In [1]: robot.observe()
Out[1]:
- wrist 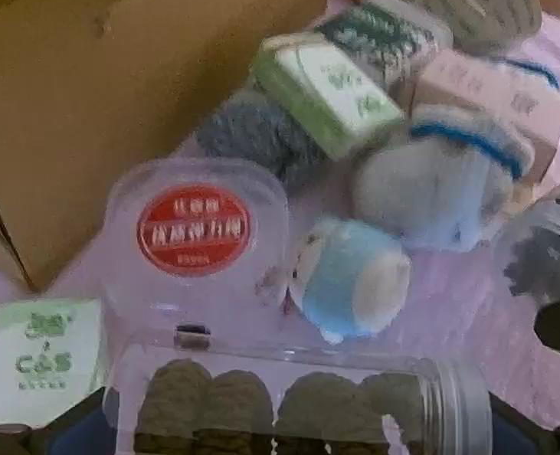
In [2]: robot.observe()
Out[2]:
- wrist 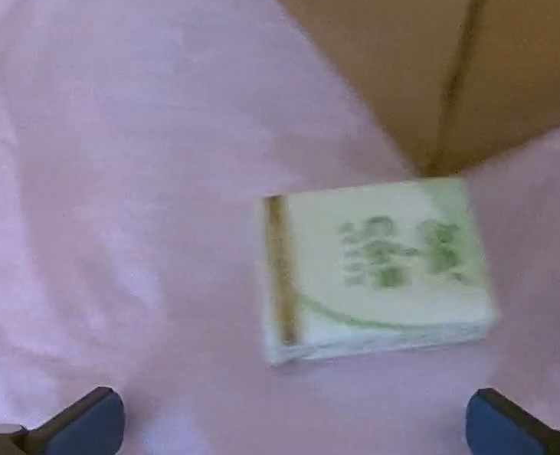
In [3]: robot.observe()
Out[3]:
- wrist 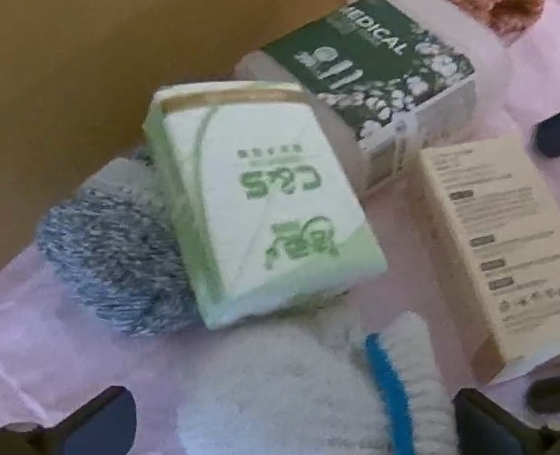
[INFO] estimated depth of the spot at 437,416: 12.1 cm.
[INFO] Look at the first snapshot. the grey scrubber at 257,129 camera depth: 25.3 cm.
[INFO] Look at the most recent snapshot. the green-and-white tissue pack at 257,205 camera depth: 13.9 cm.
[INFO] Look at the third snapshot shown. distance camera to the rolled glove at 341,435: 11.9 cm.
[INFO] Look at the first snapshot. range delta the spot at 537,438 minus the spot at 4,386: -9.9 cm.
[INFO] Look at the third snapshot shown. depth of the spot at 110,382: 16.8 cm.
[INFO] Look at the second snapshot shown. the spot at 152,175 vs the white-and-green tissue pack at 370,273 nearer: The white-and-green tissue pack at 370,273.
